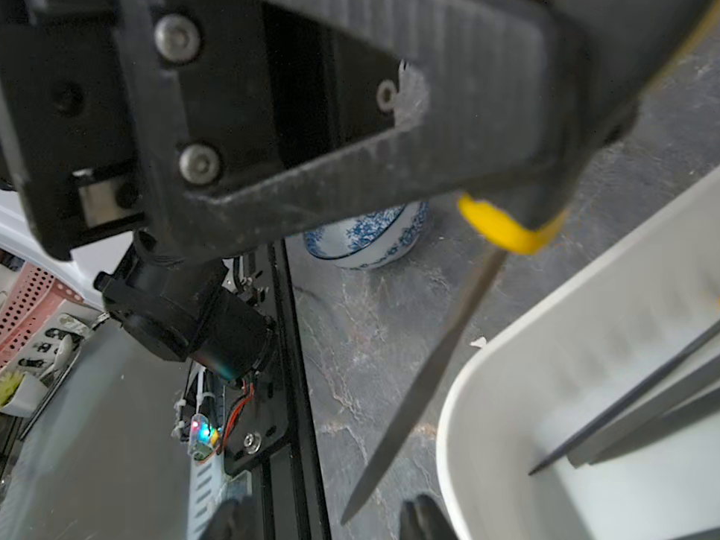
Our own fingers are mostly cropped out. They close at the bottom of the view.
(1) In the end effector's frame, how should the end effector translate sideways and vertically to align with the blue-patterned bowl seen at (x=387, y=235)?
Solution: right by 4.1 cm; down by 7.1 cm
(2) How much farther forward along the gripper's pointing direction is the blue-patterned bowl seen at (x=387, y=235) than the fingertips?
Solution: 25.6 cm
